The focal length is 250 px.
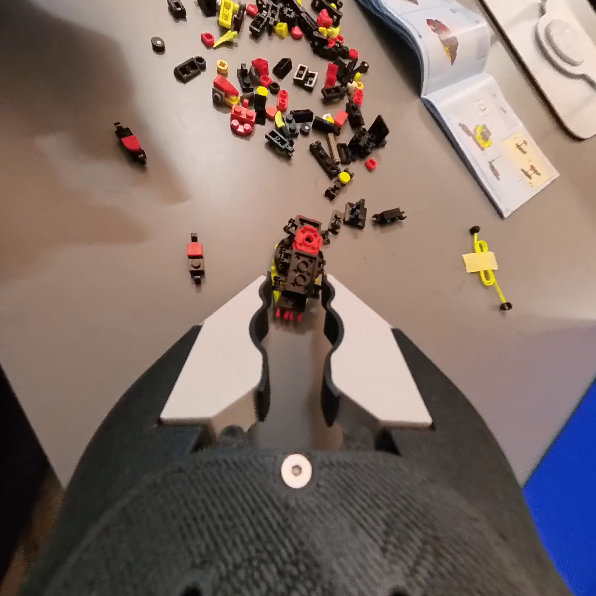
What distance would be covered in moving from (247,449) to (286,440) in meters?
0.10

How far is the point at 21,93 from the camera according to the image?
5.52 inches

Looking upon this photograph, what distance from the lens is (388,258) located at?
0.19m

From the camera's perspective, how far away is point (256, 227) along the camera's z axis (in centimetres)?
16.3

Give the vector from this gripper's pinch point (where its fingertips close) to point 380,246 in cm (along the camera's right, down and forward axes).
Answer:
(6.1, -2.4, 3.3)

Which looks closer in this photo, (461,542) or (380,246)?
(461,542)

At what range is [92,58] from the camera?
6.11 inches

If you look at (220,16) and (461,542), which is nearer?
(461,542)

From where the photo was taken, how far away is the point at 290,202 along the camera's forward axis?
0.17 metres

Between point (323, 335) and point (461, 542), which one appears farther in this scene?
point (323, 335)

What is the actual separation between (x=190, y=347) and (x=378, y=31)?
321 mm

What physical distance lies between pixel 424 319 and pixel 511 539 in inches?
5.97

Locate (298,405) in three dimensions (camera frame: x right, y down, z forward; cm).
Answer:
(0.0, 6.4, 14.8)

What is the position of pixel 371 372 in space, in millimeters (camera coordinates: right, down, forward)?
(22, 22, 76)

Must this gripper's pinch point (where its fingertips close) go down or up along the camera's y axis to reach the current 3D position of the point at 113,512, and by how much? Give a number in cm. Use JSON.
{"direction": "down", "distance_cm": 5.3}

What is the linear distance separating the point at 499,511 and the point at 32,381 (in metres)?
0.18

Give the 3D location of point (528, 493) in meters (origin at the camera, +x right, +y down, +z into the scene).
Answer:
(0.156, 0.132, 0.169)

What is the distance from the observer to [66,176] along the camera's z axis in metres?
0.14

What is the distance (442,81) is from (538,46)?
187 millimetres

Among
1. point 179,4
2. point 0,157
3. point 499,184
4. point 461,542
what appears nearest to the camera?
point 461,542

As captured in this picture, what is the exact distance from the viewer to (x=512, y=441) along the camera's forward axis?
181mm

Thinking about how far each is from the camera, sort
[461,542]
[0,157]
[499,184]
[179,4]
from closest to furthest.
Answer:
[461,542], [0,157], [179,4], [499,184]

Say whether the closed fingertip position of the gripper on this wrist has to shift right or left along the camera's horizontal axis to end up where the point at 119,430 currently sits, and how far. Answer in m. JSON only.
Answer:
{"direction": "left", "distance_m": 0.043}

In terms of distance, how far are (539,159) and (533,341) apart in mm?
192

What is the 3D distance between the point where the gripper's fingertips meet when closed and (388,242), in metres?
0.08

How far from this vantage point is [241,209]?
16.3 centimetres

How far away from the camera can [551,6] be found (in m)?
0.32
